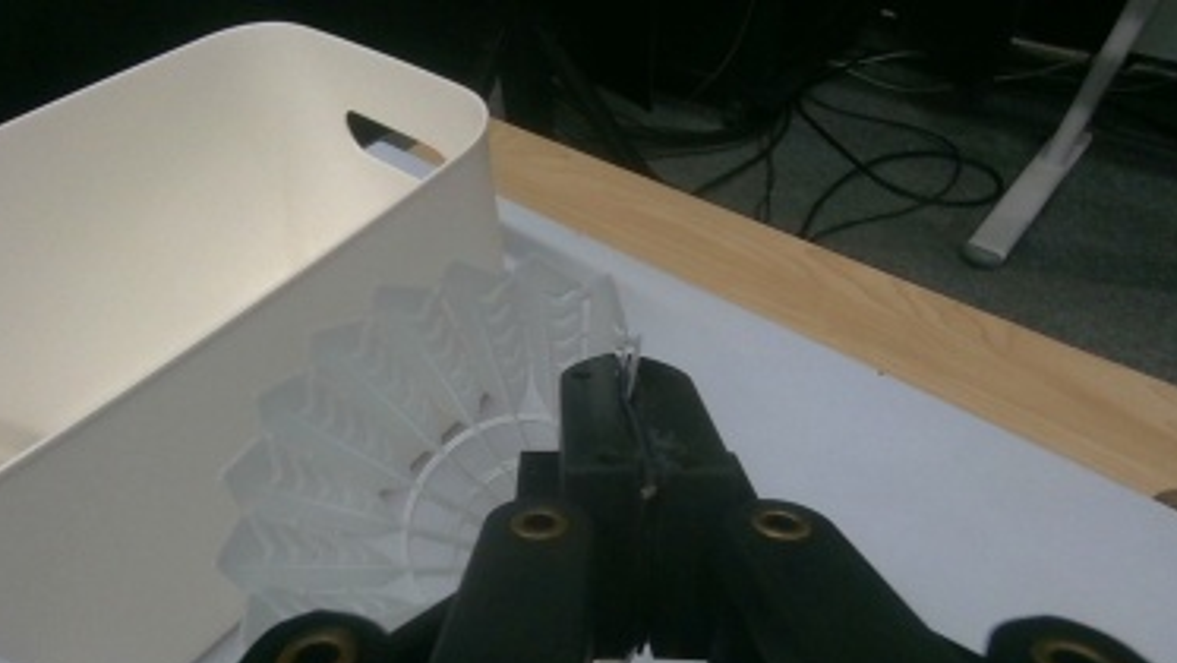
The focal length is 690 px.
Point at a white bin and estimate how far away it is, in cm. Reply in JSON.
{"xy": [130, 244], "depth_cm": 35.2}
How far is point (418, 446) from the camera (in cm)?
17.4
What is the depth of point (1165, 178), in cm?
140.8
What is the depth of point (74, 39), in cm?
95.9
